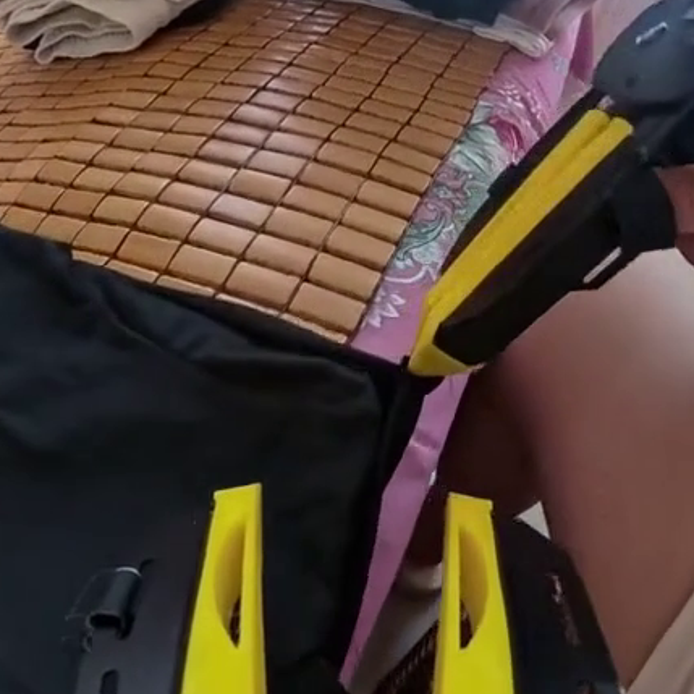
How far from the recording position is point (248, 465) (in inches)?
10.04

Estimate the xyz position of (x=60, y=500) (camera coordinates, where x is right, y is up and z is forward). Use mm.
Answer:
(-179, -83, 237)

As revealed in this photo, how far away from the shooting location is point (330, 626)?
237mm

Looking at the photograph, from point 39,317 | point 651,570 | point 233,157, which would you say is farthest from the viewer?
point 233,157

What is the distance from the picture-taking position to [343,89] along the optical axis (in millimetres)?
434

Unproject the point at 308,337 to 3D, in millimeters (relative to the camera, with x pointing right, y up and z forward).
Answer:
(-25, 7, 301)

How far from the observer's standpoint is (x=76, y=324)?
293 millimetres

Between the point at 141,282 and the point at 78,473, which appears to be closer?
the point at 78,473

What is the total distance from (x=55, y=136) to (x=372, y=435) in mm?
446

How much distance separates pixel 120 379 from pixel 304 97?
1.051ft

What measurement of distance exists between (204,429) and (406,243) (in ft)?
0.67

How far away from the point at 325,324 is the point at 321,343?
16 mm

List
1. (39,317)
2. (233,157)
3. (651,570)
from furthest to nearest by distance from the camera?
(233,157), (39,317), (651,570)

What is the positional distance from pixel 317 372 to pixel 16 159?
408 millimetres

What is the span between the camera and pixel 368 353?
0.31 meters

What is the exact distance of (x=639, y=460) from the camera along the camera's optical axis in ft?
0.81

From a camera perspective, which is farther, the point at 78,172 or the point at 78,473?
the point at 78,172

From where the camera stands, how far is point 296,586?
0.24 m

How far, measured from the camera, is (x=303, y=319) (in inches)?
12.25

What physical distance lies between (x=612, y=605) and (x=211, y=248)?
1.205ft

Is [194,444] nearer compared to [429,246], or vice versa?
[194,444]

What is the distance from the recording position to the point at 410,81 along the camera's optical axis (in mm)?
448

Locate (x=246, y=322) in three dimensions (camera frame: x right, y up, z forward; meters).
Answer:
(-0.066, 0.018, 0.302)
